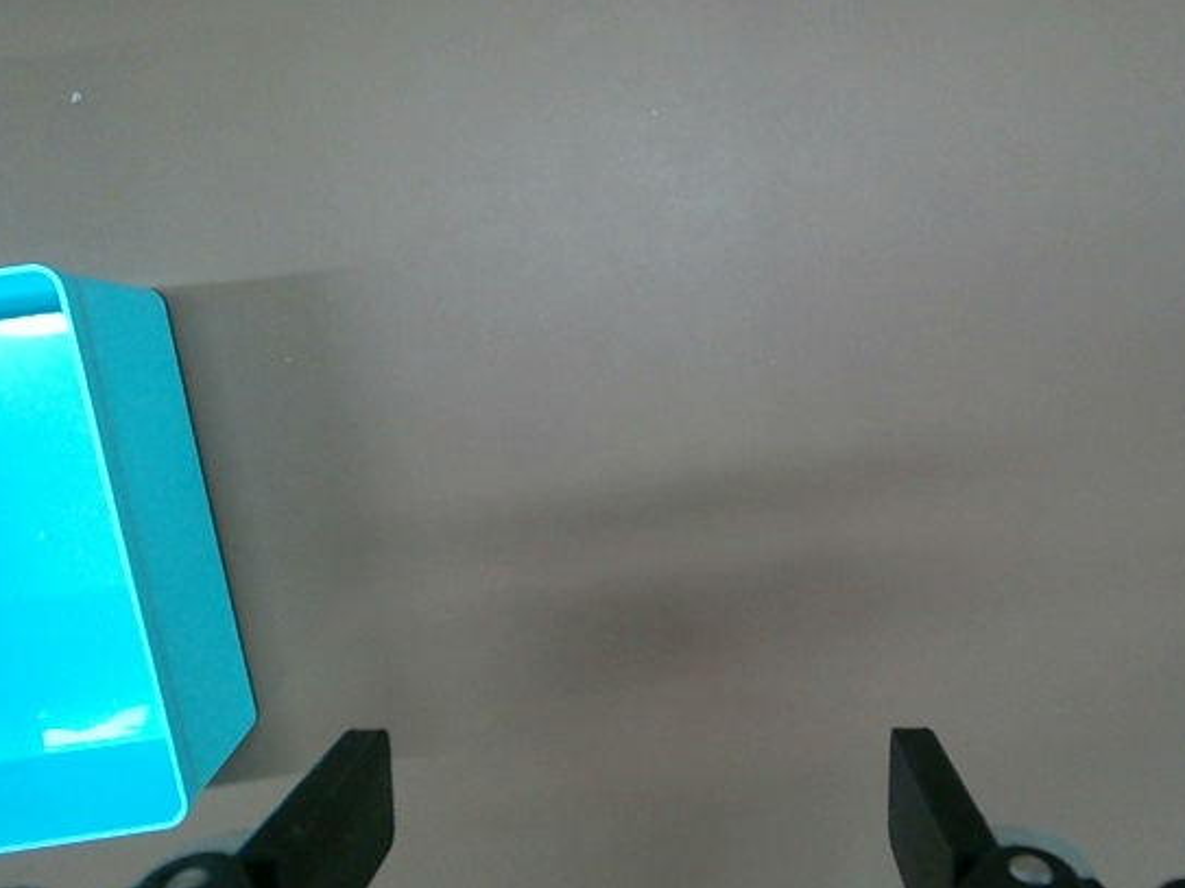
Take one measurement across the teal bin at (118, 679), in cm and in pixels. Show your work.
Real span: about 32.4 cm
Edges: (123, 286), (123, 834)
Span in the image = 834 - 286 = 548 px
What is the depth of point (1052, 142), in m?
0.531
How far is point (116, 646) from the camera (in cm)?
56.9
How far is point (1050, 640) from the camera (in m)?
0.579
